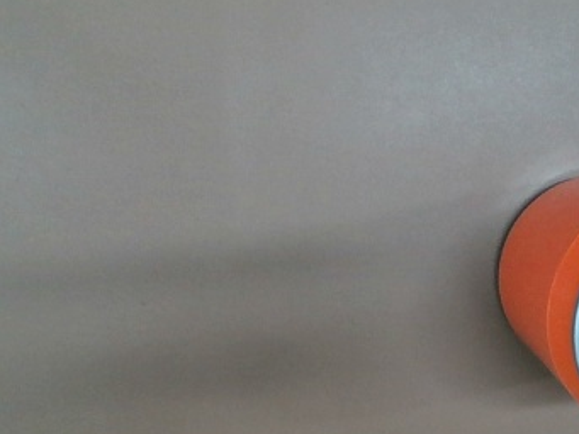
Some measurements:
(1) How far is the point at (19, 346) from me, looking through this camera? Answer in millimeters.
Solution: The camera is 661 millimetres from the point at (19, 346).
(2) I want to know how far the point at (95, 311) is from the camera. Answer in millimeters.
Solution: It's 648 millimetres away.
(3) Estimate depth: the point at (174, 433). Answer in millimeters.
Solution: Estimated at 653 millimetres.
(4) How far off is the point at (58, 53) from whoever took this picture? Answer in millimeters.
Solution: Maybe 625 millimetres.
